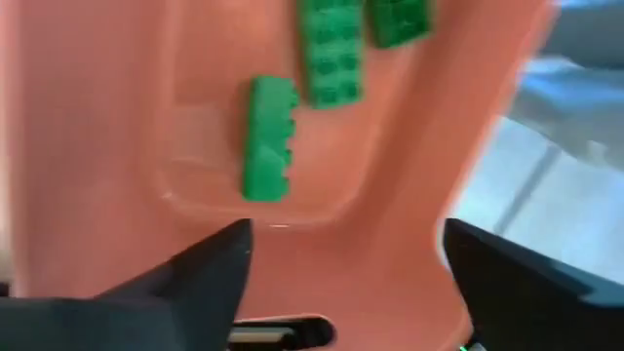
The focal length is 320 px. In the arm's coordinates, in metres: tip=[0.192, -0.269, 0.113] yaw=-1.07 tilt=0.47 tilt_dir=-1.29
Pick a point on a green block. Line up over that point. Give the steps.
Green block: pixel (270, 139)
Where the gripper would land: (255, 142)
Offset right in the image ≈ 0.009 m
Offset up in the image ≈ 0.001 m
Image right, in the arm's axes = (cos(yaw), sin(yaw)) = (cos(-1.07), sin(-1.07)) = (0.480, -0.877)
Image up, in the arm's axes = (-sin(yaw), cos(yaw)) = (0.877, 0.480)
Move = offset right × image right + offset up × image up = 0.009 × (0.480, -0.877) + 0.001 × (0.877, 0.480) = (0.005, -0.007) m
Goal = tip + move = (0.192, -0.269) + (0.005, -0.007) = (0.197, -0.276) m
Distance to move = √(0.005² + (-0.007)²) = 0.009 m
Lined up to begin with (within 0.02 m)? 0.009 < 0.02, so yes
